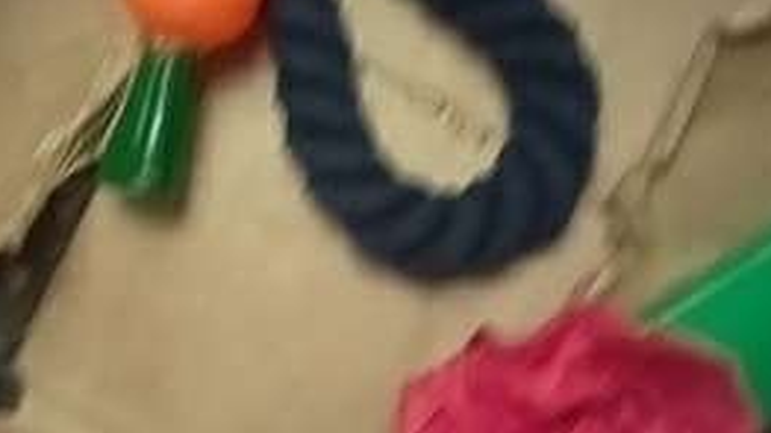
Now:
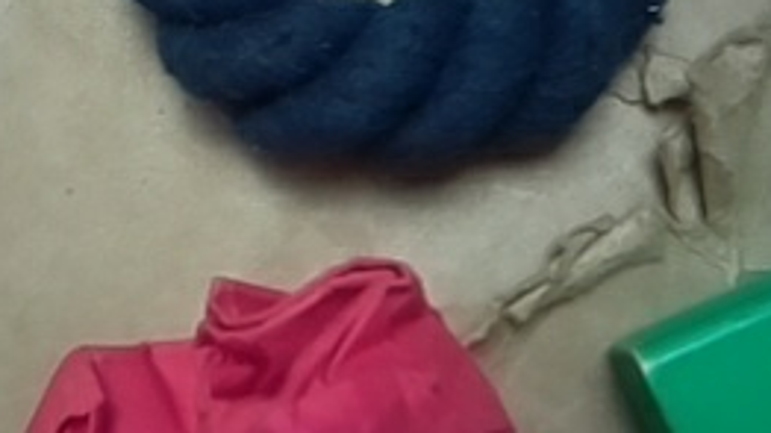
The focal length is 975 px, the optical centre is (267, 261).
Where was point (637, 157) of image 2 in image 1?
[598, 235]
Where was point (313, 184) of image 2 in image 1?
[434, 283]
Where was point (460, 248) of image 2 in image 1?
[519, 299]
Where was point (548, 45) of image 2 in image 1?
[543, 197]
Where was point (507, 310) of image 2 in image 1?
[550, 326]
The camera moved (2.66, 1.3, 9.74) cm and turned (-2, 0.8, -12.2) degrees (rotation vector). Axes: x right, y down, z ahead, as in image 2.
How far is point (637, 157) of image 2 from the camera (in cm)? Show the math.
Same point in image 1: (598, 235)
Lens distortion: small
Without the rotation = (598, 235) rotated by (2, -0.8, 12.2) degrees = (585, 270)
Shift in y = 270 - 157 = 113 px
Pixels from centre = 270 - 261 = 9 px
Depth = (focal length * move down - pixels from centre * move ahead) / shift = (975 * 1.3 - 9 * 9.74) / 113 = (1267.5 - 87.66) / 113 = 1179.84 / 113 = 10.4 cm
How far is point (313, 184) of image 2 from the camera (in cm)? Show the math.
Same point in image 1: (434, 283)
Lens distortion: small
Without the rotation = (434, 283) rotated by (2, -0.8, 12.2) degrees = (415, 282)
Shift in x = 415 - 313 = 102 px
Pixels from centre = 415 - 267 = 148 px
Depth = (focal length * move right - pixels from centre * move ahead) / shift = (975 * 2.66 - 148 * 9.74) / 102 = (2593.5 - 1441.52) / 102 = 1151.98 / 102 = 11.3 cm
